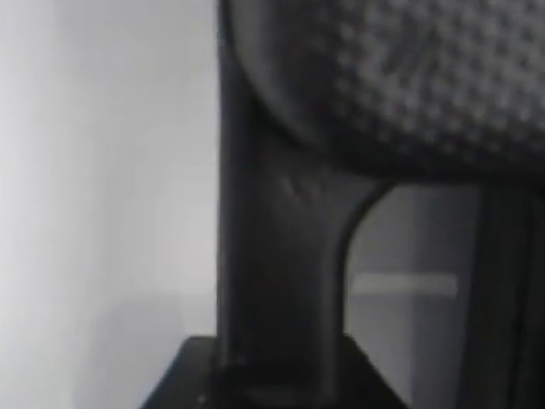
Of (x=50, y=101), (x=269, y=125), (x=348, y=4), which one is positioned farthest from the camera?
(x=50, y=101)

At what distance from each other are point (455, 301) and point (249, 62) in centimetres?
8.3

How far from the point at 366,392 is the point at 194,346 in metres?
0.03

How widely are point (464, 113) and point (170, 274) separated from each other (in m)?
0.08

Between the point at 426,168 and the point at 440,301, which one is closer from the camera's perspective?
the point at 426,168

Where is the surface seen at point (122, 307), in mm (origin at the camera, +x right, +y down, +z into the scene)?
(-28, 19, 146)

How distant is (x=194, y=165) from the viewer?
13.8cm

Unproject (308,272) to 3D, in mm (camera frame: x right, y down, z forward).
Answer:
(4, 8, 99)

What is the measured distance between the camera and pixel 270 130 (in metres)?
0.10

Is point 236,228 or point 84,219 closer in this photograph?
point 236,228

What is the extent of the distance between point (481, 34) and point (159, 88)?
7.0 cm

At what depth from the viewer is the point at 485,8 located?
7.5 cm

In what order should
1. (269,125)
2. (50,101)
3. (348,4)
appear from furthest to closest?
(50,101)
(269,125)
(348,4)

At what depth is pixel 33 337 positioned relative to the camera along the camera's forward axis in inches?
5.76

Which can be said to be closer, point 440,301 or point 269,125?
point 269,125

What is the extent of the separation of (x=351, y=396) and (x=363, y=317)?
5.4cm

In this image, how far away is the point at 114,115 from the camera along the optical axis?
0.441 feet

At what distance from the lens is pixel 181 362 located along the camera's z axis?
10.6 cm

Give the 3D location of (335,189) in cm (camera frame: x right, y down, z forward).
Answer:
(0.8, -0.2, 9.7)

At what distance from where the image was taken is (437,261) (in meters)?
0.15

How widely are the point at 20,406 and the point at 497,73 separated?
0.373 feet

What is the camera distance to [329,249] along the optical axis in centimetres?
9.8

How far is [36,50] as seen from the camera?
13.0 cm
